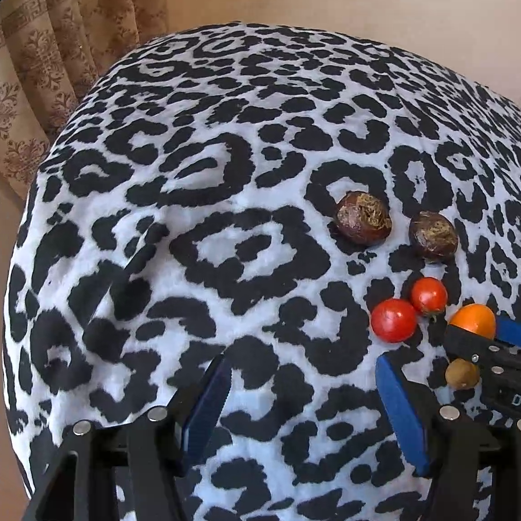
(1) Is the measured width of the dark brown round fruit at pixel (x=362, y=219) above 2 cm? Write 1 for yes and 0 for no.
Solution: 1
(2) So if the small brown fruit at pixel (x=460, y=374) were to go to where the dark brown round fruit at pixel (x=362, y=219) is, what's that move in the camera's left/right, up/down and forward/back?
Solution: Left by 7.0 cm, up by 10.7 cm, forward by 1.4 cm
